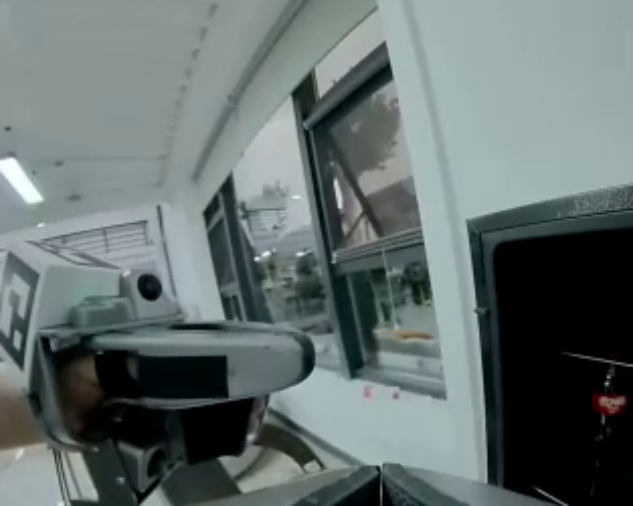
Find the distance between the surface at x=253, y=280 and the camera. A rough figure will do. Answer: 2.87 m
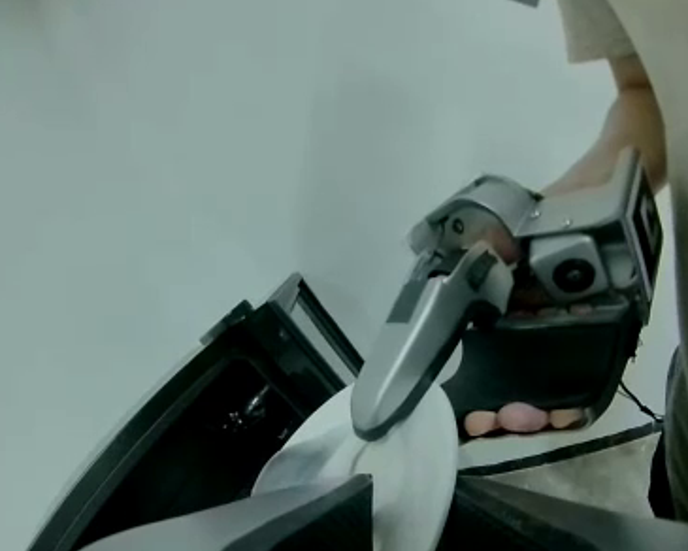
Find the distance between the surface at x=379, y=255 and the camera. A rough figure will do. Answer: 0.64 m
